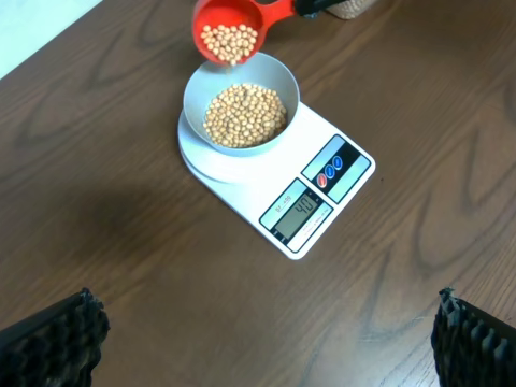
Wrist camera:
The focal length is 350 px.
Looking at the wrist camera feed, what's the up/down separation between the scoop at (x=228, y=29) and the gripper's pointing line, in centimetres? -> up 6.7
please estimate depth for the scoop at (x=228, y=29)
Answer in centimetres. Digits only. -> 32.0
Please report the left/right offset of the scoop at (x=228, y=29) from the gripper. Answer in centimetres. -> left 3.9
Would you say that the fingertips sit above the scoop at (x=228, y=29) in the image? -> no
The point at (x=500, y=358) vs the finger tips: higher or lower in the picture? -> lower
